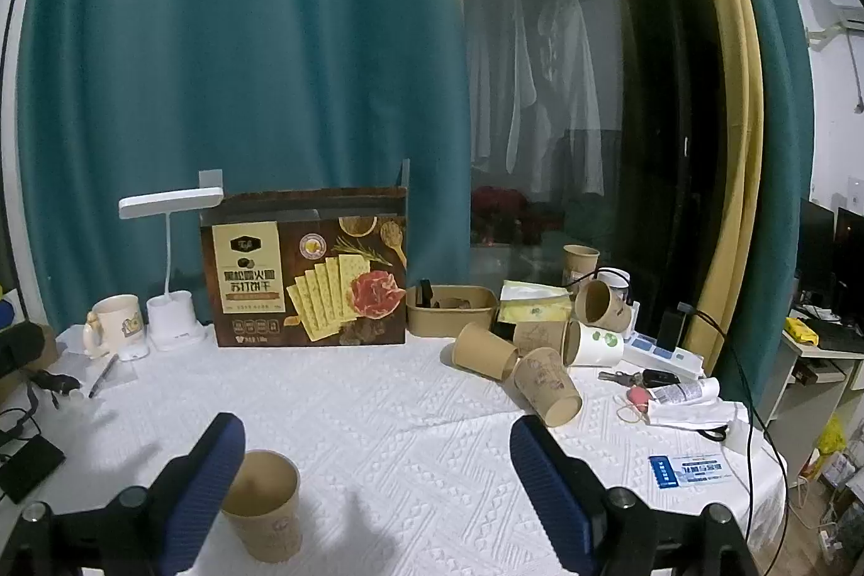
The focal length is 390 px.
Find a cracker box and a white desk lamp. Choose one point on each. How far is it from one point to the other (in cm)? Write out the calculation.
Cracker box: pixel (301, 269), depth ≈ 59.5 cm
White desk lamp: pixel (175, 325), depth ≈ 64.7 cm
Gap in the image plane ≈ 27.0 cm
Depth gap = 64.7 − 59.5 = 5.2 cm
Distance = √(gap in the image plane² + depth gap²) = √(27.0² + 5.2²) = 27.5 cm
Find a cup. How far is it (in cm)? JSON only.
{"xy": [276, 482], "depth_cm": 30.0}
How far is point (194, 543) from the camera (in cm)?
7.0
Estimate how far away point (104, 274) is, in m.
0.68
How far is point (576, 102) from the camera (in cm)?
118.5
